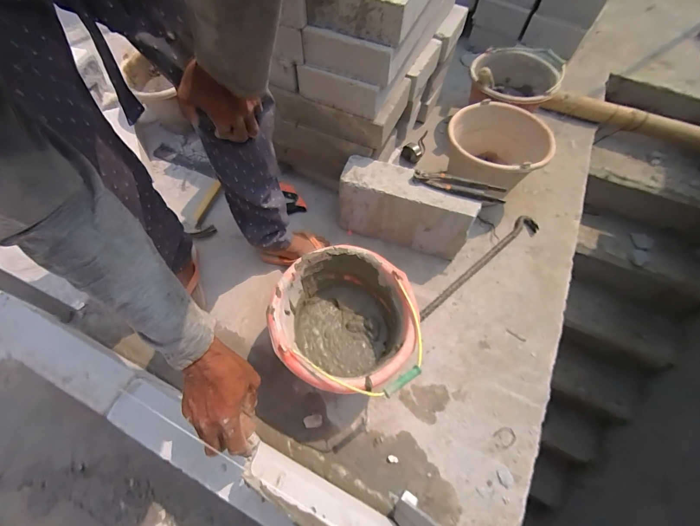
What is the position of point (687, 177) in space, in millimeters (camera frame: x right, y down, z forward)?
(1527, -384, 1498)

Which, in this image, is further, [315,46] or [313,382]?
[315,46]

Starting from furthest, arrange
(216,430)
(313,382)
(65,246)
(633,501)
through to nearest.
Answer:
(633,501), (313,382), (216,430), (65,246)

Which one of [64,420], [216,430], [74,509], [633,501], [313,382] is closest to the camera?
[216,430]

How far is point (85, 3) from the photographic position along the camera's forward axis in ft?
1.45

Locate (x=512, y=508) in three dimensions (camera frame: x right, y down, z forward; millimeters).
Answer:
(329, 497, 673)

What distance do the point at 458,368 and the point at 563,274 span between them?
447 millimetres

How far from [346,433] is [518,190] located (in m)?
0.93

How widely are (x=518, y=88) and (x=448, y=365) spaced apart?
1026 millimetres

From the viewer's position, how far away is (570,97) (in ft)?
4.22

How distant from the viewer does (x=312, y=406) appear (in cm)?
74.6

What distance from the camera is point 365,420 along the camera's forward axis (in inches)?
28.86

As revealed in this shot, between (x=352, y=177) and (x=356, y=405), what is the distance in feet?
1.76

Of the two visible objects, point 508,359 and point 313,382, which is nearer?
point 313,382

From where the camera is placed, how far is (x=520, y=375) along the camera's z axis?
0.80 metres

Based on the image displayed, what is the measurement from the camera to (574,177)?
1125 mm

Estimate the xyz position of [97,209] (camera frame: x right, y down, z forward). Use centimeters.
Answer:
(-25.3, -5.4, 33.1)

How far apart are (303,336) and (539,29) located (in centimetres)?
146.7

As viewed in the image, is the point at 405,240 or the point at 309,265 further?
the point at 405,240

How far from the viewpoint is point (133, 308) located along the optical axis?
1.191 ft

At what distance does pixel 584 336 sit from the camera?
1.73 meters

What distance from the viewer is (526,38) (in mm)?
1328

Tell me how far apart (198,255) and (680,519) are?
2.06 meters
